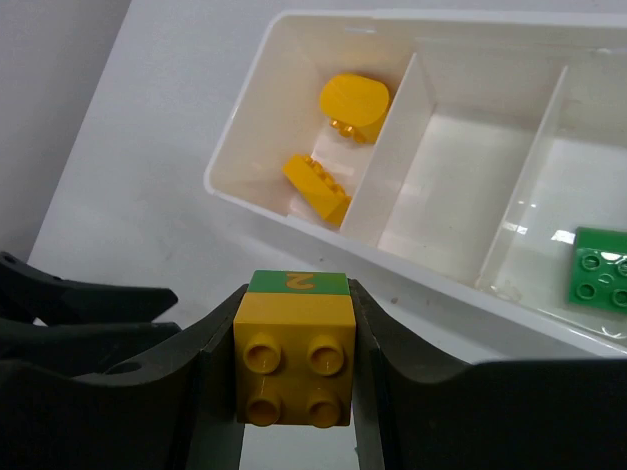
depth of the green plate at pixel (603, 271):
210 mm
depth of the yellow brick at pixel (294, 371):
101 mm
depth of pixel (375, 444):
73 mm
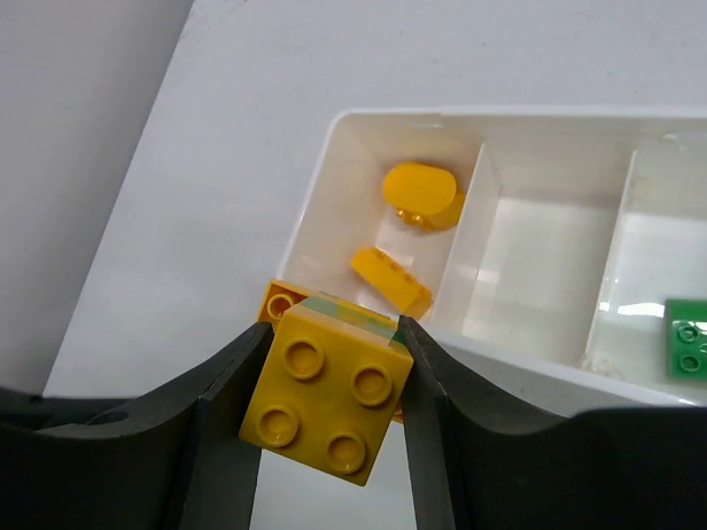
depth of the white three-compartment tray at pixel (522, 360):
220 mm
depth of the yellow square brick at pixel (325, 392):
100 mm
depth of pixel (443, 467):
75 mm
